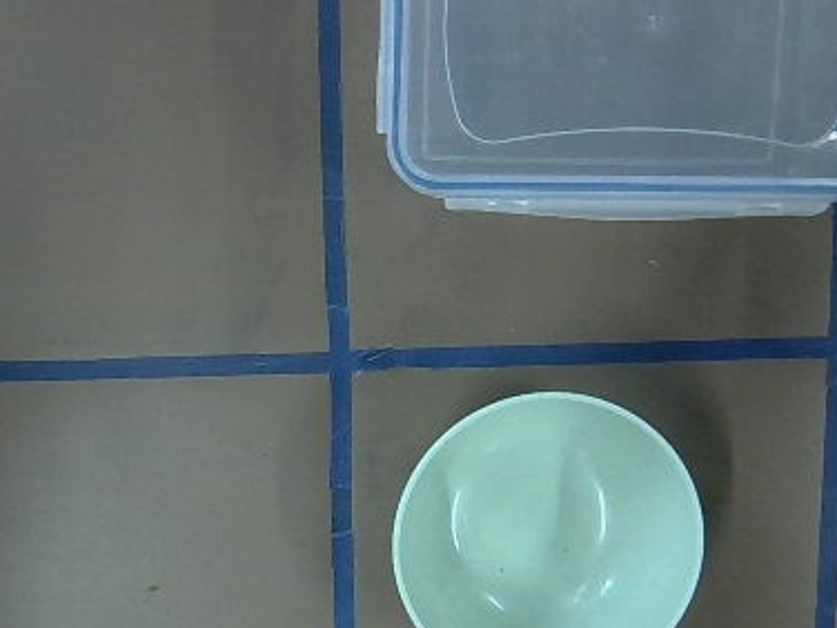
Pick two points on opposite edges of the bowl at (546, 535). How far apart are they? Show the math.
Real size ≈ 13.4 cm
Opposite edges: (392, 543), (702, 543)
Apparent size = 702 − 392 = 310 px
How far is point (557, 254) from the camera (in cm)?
48.8
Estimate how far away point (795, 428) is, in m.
0.498
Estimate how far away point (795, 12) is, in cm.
40.6
